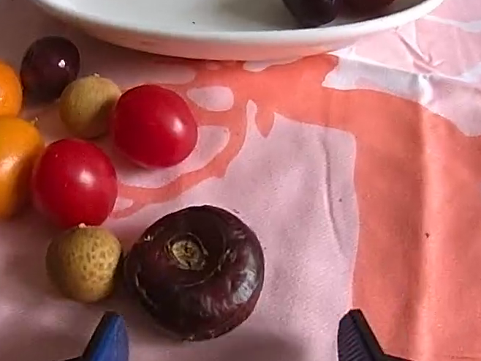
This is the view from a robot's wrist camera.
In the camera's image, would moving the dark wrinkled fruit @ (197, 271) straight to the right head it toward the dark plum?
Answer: no
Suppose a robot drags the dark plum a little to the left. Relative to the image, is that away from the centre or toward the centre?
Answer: away from the centre
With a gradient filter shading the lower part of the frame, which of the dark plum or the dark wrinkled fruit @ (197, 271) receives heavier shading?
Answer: the dark wrinkled fruit
